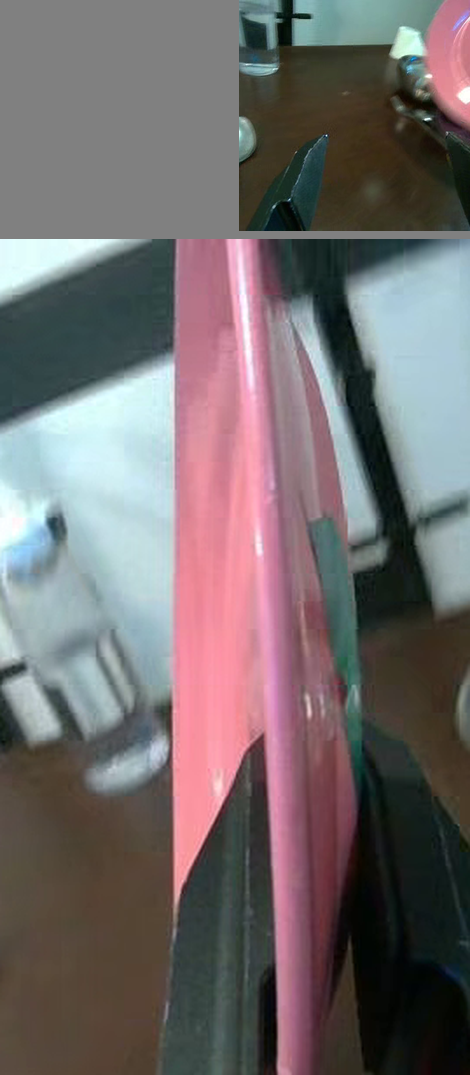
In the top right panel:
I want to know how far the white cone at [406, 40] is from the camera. 62.1 centimeters
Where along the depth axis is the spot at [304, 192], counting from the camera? 7.4 centimeters
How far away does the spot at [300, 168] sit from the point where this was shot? 7.6 centimeters
